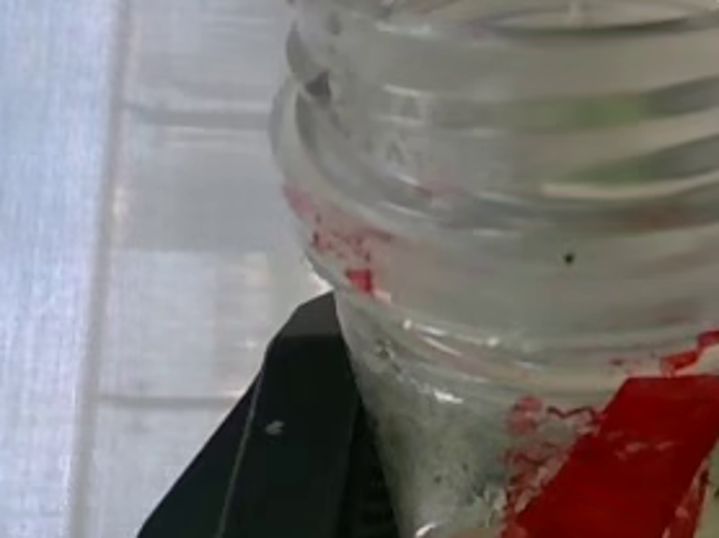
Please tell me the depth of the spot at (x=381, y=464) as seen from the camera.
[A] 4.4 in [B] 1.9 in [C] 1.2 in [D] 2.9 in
[D]

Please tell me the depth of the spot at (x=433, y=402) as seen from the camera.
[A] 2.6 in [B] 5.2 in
[A]

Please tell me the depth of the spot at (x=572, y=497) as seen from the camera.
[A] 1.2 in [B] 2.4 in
[B]

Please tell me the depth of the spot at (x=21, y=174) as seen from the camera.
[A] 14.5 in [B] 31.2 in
[B]

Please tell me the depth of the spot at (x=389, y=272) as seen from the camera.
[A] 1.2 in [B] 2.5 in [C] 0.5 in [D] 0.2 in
[B]

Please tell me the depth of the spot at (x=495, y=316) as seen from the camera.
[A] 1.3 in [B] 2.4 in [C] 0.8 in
[B]

